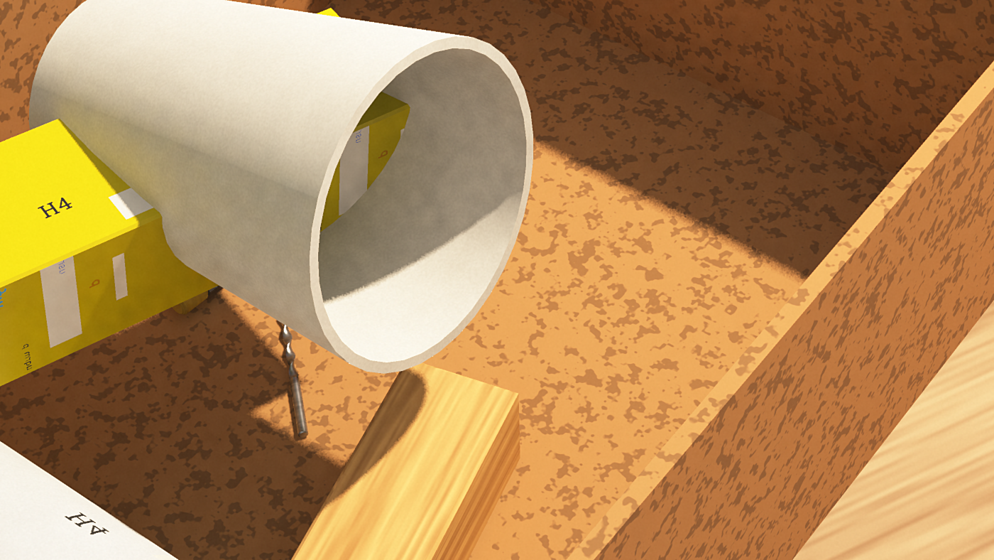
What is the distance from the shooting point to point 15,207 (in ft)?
1.765

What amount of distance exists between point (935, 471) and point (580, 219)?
141 mm

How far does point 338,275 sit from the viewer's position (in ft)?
1.885

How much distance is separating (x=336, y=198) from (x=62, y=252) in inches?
3.30

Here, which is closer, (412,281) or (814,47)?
(412,281)

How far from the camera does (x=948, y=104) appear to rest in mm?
654

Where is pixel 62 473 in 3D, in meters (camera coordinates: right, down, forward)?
(-0.127, 0.056, 0.617)

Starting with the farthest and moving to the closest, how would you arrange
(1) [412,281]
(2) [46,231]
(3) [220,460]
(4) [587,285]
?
(4) [587,285]
(3) [220,460]
(1) [412,281]
(2) [46,231]

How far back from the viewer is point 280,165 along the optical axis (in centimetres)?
50.5

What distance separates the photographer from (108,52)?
0.553m

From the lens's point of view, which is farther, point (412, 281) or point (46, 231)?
point (412, 281)

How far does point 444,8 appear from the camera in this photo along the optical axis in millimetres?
748

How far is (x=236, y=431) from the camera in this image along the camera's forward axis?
0.626 meters

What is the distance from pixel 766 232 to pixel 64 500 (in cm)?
25.1

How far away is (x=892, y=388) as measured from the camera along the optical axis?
60.1 centimetres

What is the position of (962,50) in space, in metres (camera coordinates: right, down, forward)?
(0.140, -0.069, 0.637)

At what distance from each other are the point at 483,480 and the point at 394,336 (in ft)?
0.182

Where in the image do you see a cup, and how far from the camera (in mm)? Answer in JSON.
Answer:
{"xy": [272, 144], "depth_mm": 507}
